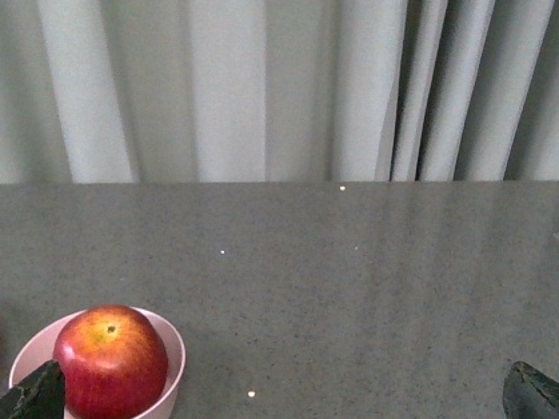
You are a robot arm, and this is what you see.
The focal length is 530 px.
> I'd like to know which is nearer the camera: the spot at pixel 154,391 or the spot at pixel 44,74.
A) the spot at pixel 154,391
B) the spot at pixel 44,74
A
> Quick sanity check: the spot at pixel 115,120 more than 0.48 m out from the camera?
A) Yes
B) No
A
> Along the viewing direction, how far away is the spot at pixel 139,266?
A) 0.348 m
B) 0.825 m
C) 1.270 m
D) 0.536 m
D
> Could you check which is nearer to the camera, the spot at pixel 546,363 or the spot at pixel 387,24?
A) the spot at pixel 546,363
B) the spot at pixel 387,24
A
> Need depth of the spot at pixel 554,135 from the camera.
A) 0.700 m
B) 1.143 m
A
